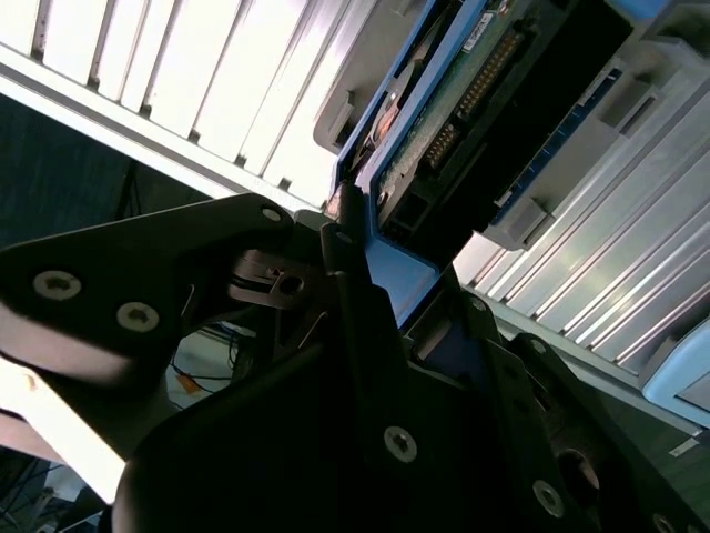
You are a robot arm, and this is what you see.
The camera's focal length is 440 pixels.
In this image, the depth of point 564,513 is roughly 7.0 cm.
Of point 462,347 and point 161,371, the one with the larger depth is point 462,347.
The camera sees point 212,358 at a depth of 139.2 cm.
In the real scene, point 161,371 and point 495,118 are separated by 10.0 cm, point to point.
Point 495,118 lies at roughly 11.7 cm from the camera.
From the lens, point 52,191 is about 123.3 cm away.
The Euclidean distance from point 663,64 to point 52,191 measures 141.9 cm.
